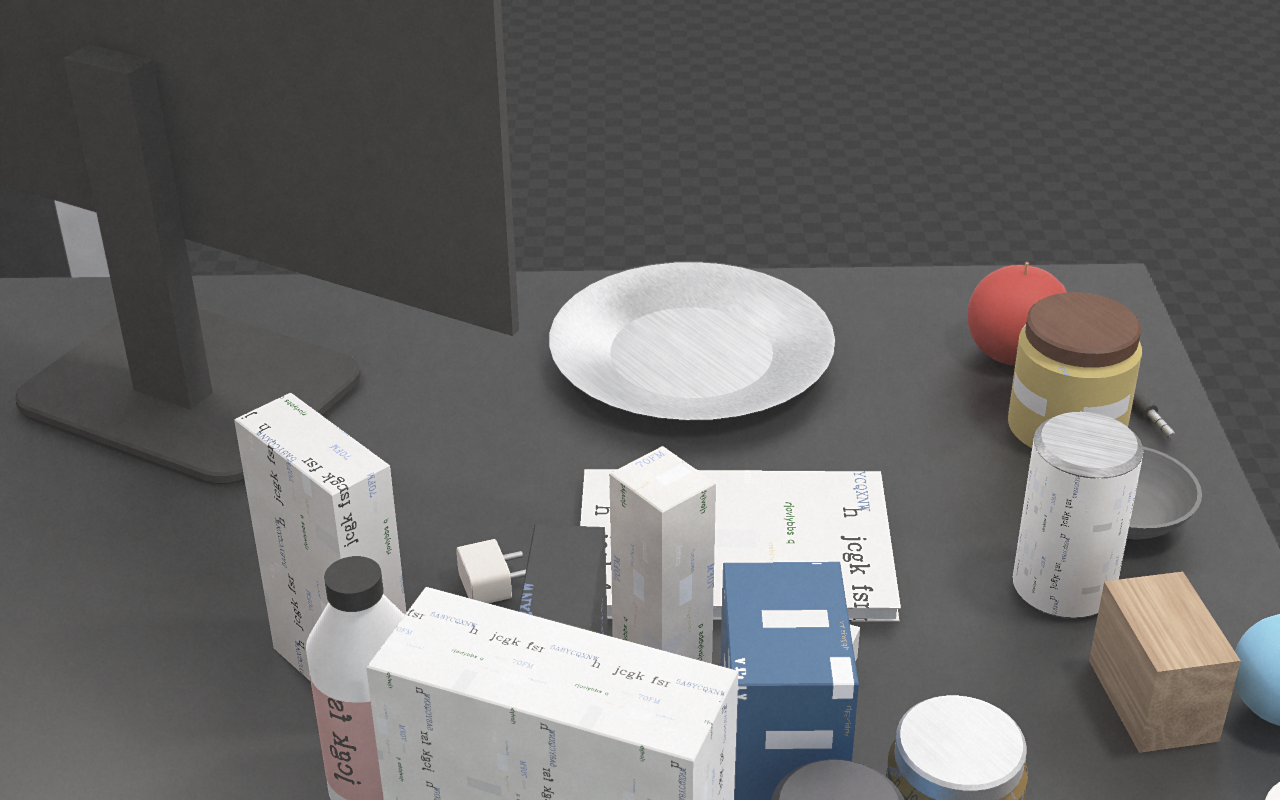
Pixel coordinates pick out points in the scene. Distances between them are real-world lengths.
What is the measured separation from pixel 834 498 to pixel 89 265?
1475 millimetres

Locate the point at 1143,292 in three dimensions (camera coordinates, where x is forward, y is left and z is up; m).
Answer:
(1.453, -0.414, 0.088)

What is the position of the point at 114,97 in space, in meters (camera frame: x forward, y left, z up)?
(1.171, 0.348, 0.200)

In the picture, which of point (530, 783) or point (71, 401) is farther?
point (71, 401)

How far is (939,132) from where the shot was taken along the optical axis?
12.102ft

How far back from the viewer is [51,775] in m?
1.030

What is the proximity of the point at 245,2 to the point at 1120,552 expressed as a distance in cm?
64.9

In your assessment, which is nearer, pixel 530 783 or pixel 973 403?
pixel 530 783

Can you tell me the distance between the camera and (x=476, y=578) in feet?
3.716

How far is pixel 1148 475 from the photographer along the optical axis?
1.231 m

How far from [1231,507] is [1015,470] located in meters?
0.148

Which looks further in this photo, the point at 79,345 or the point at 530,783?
the point at 79,345

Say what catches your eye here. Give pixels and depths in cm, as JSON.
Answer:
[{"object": "box", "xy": [663, 555], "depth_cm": 95.5}]

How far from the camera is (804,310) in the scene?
1.405 metres

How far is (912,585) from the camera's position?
45.68 inches

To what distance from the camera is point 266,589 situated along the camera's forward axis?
3.550 feet

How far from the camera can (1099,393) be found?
122.8cm

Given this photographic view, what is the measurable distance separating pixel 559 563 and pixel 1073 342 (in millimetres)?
486
